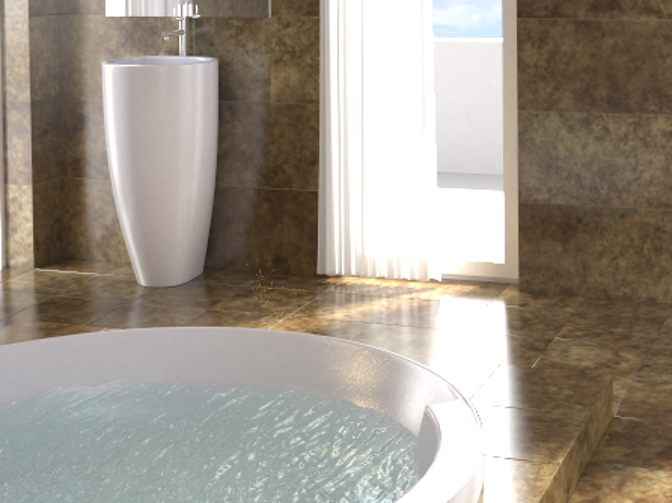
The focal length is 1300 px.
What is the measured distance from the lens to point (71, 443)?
3643mm

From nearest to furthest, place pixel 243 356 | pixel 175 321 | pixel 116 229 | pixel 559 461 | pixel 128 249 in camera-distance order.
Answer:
pixel 559 461
pixel 243 356
pixel 175 321
pixel 128 249
pixel 116 229

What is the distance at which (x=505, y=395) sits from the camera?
3.72 meters

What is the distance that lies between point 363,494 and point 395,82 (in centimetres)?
225

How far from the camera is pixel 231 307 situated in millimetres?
5107

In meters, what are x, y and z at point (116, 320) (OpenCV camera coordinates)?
(-0.79, 0.23, 5.01)

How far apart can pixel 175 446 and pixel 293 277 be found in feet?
6.48

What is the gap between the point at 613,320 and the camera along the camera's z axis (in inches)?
188

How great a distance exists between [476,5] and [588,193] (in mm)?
15320

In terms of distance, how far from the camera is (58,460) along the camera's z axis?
3.52 meters

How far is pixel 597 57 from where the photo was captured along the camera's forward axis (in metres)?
4.84

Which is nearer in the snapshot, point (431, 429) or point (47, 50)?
point (431, 429)

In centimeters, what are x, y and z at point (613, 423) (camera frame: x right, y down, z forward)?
(79, 48, 382)

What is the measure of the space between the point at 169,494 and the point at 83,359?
90cm

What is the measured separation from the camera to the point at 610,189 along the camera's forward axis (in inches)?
194

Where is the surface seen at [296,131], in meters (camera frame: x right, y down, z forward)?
(-0.17, -0.49, 5.40)

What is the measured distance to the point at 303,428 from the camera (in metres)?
3.67

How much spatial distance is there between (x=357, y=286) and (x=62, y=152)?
1.49 metres

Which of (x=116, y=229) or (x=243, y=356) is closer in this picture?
(x=243, y=356)

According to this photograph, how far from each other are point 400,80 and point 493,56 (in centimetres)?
264

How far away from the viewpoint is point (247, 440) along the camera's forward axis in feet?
11.8

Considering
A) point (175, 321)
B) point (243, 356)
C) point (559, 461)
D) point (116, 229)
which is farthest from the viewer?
point (116, 229)
